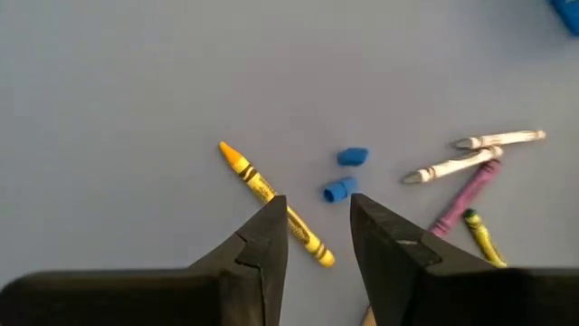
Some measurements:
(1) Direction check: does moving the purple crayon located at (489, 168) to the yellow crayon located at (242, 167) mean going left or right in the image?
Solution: left
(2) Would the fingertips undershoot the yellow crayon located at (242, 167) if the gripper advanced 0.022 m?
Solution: yes
